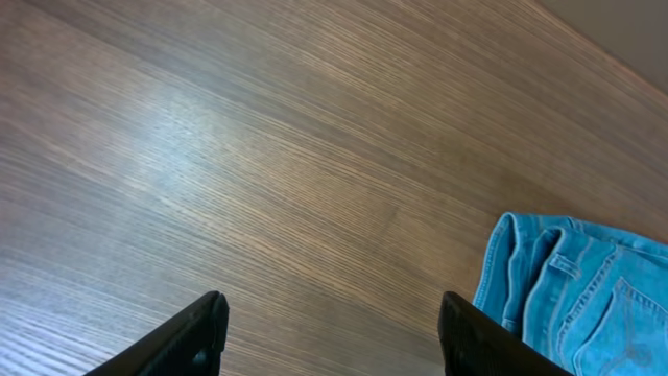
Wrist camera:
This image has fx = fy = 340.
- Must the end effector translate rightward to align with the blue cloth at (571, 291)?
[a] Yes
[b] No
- a
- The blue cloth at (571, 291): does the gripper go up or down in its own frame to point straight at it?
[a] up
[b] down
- b
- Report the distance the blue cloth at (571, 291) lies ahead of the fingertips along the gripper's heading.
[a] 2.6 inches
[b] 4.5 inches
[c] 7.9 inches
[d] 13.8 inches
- c
